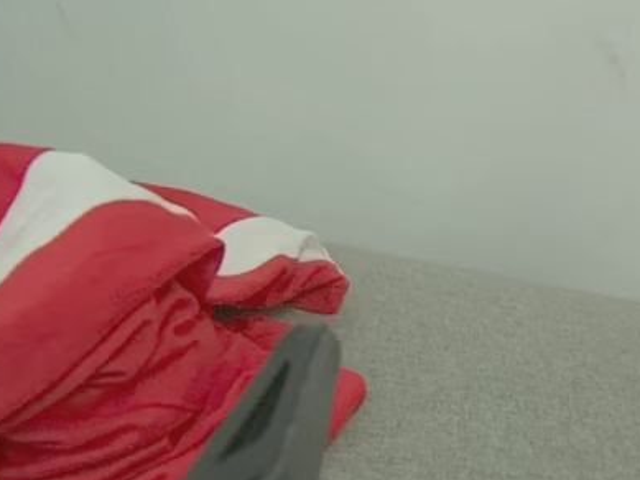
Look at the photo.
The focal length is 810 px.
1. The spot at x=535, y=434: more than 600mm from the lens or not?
no
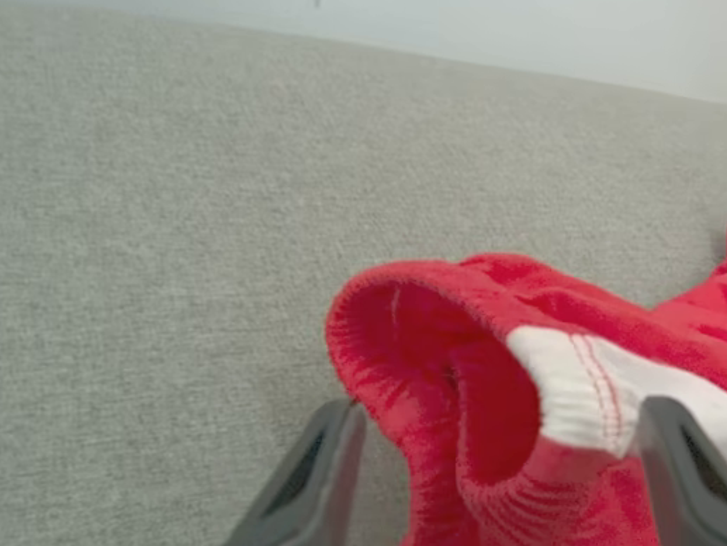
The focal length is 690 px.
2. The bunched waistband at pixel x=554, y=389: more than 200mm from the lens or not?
no
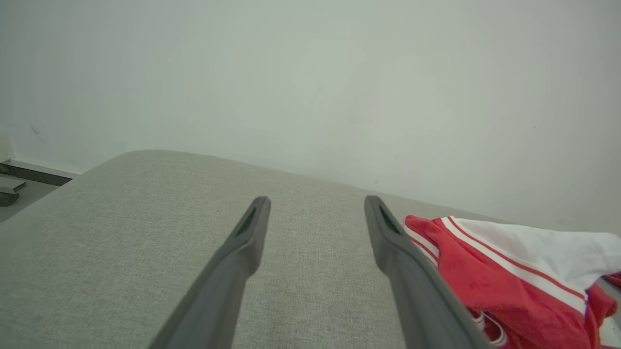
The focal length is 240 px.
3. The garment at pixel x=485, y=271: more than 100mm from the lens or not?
yes
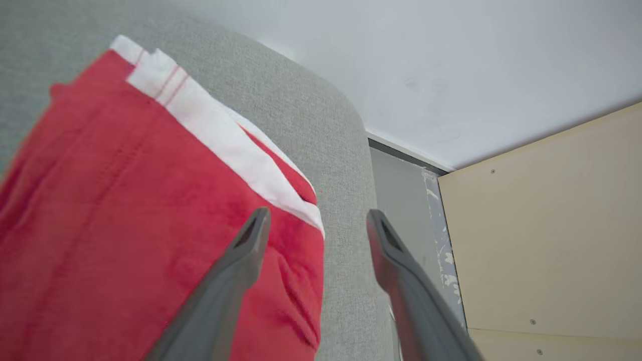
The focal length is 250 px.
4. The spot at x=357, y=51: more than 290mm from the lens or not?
yes
